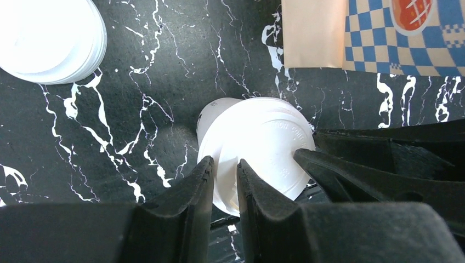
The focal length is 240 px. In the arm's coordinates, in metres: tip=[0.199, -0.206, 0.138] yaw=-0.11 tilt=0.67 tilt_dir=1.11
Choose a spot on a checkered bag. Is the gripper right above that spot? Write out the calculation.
Checkered bag: pixel (404, 35)
Where the gripper would land: (224, 161)
Error right in the image: about 0.106 m
Error up in the image: about 0.076 m
Image right, in the arm's axes = (cos(yaw), sin(yaw)) = (cos(-0.11), sin(-0.11)) = (0.994, -0.110)
Image up, in the arm's axes = (-sin(yaw), cos(yaw)) = (0.110, 0.994)
Move = error right * image right + error up * image up = 0.106 * (0.994, -0.110) + 0.076 * (0.110, 0.994) = (0.114, 0.064) m
Target = tip + move = (0.199, -0.206) + (0.114, 0.064) = (0.313, -0.142) m
Distance to move = sqrt(0.114^2 + 0.064^2) = 0.131 m
Lined up (within 0.02 m)? 0.131 >= 0.02, so no
